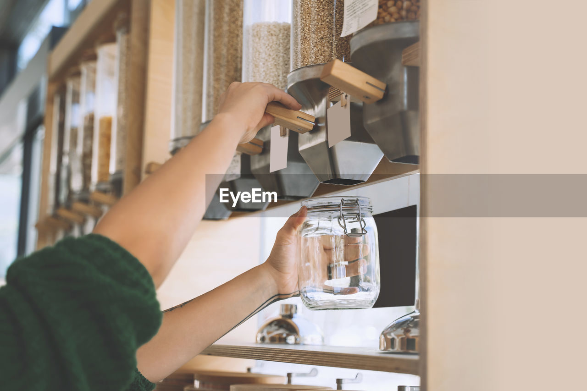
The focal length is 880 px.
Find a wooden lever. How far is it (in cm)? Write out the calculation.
Position in the image: (352, 81)
Edges: (323, 68), (383, 94)
Span in pixels = √((383 − 323)² + (94 − 68)²) = 65 px
Physical span ≈ 9.2 cm
Depth = focal length × physical span / span in pixels = 880 × 9.2 / 65 = 124.6 cm
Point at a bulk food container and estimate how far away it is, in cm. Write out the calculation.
Position in the image: (119, 103)
Edges: (118, 193), (123, 13)
Span in pixels = √((123 − 118)² + (193 − 13)²) = 180 px
Physical span ≈ 48.2 cm
Depth = focal length × physical span / span in pixels = 880 × 48.2 / 180 = 235.6 cm
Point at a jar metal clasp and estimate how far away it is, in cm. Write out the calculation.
Position in the image: (358, 217)
Edges: (346, 200), (357, 237)
Span in pixels = √((357 − 346)² + (237 − 200)²) = 39 px
Physical span ≈ 6.1 cm
Depth = focal length × physical span / span in pixels = 880 × 6.1 / 39 = 137.6 cm
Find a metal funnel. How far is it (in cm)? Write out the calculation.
Position in the image: (400, 92)
Edges: (383, 24), (401, 161)
Span in pixels = √((401 − 383)² + (161 − 24)²) = 138 px
Physical span ≈ 19.6 cm
Depth = focal length × physical span / span in pixels = 880 × 19.6 / 138 = 125.0 cm
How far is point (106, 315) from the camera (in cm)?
99.7
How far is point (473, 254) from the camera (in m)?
1.164
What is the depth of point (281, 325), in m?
1.812
